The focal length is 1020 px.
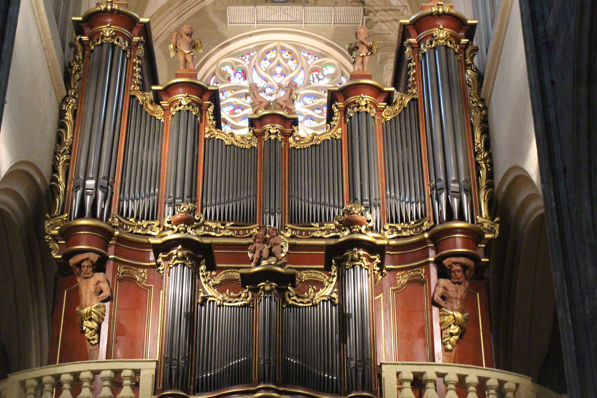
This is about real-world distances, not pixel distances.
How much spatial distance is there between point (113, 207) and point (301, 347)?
343 centimetres

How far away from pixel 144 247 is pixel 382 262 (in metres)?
2.95

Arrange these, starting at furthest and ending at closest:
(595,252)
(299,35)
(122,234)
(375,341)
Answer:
(299,35) > (122,234) > (375,341) > (595,252)

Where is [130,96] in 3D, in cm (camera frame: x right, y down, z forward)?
(-216, -131, 1306)

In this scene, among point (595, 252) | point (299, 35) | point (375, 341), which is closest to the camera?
point (595, 252)

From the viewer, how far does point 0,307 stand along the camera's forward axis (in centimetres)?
1284

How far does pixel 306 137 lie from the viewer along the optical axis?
13.1 m

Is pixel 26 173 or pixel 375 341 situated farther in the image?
pixel 26 173

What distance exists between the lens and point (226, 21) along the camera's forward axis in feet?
58.7

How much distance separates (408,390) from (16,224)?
530 centimetres

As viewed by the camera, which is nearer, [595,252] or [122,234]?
[595,252]

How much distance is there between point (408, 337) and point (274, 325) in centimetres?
214

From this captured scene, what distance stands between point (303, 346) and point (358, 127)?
4042mm

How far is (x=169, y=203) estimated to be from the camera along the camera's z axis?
40.2ft

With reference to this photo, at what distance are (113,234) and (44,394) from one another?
254cm

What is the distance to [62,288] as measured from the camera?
456 inches

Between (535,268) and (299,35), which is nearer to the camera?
(535,268)

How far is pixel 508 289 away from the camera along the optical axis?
12986 mm

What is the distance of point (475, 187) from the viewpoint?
39.7 ft

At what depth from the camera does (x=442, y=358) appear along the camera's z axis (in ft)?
35.9

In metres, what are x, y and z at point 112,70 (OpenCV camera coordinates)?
(-2.37, -1.64, 13.01)

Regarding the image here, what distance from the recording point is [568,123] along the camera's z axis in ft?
28.1

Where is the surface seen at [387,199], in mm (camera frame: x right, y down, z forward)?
(1079, 10, 12328)
